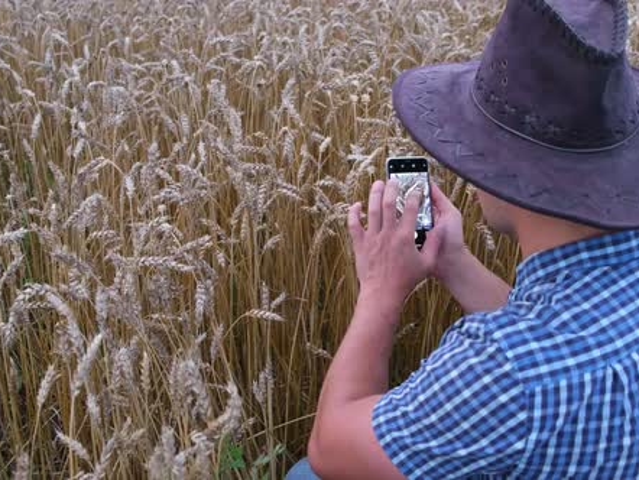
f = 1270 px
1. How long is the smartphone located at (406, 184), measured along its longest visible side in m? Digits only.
0.13
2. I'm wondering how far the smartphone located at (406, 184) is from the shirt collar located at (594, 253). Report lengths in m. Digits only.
0.36
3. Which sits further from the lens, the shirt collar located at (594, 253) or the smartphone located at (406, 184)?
smartphone
